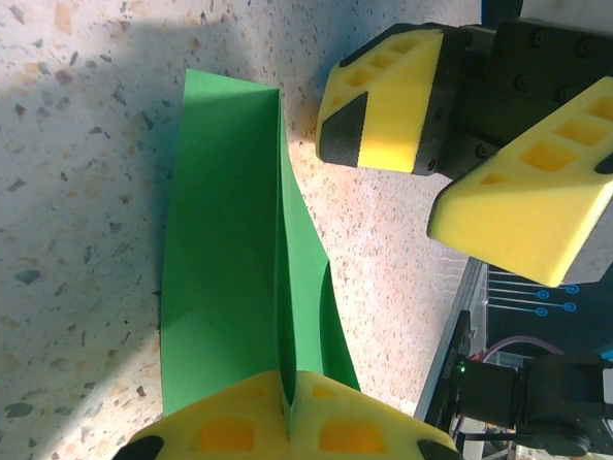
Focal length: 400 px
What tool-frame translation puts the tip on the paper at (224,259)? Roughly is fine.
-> Left by 0.02 metres, then up by 0.02 metres, then forward by 0.04 metres.
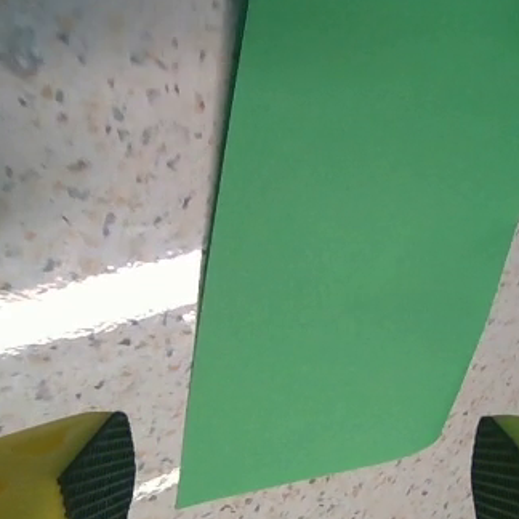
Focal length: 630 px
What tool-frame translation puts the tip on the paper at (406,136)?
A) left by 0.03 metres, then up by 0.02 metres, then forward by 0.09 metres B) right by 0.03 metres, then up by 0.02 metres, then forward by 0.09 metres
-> B
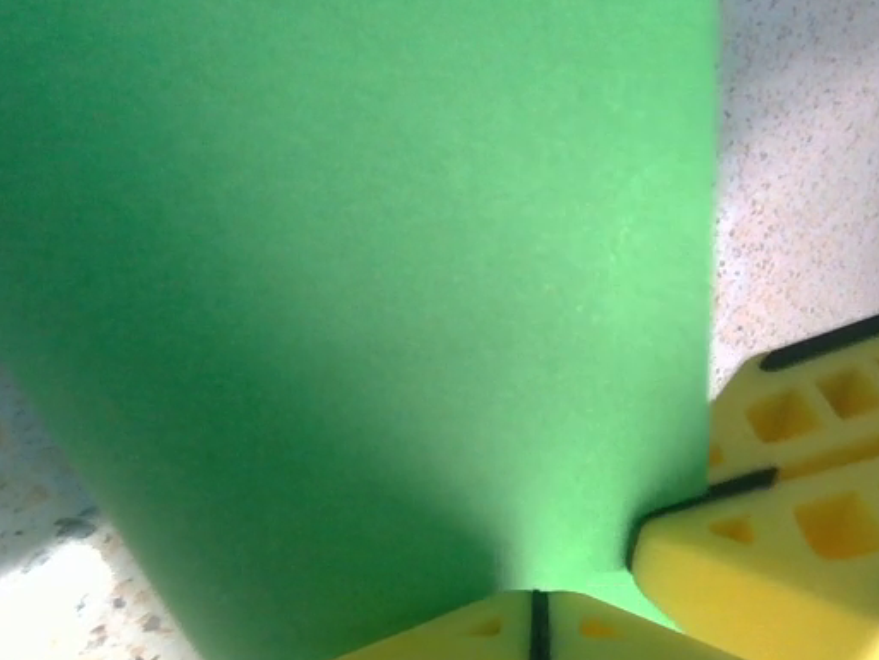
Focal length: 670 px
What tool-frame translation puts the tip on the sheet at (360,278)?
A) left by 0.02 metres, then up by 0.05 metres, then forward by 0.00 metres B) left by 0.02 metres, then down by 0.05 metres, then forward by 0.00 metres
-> A
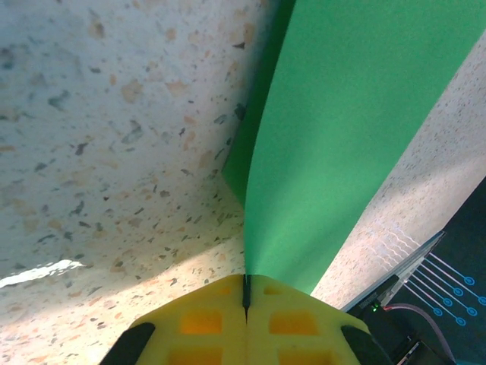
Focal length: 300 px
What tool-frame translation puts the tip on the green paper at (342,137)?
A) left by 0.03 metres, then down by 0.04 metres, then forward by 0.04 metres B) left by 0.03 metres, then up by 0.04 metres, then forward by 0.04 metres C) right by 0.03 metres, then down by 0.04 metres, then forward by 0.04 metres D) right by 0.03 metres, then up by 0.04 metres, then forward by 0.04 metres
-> D
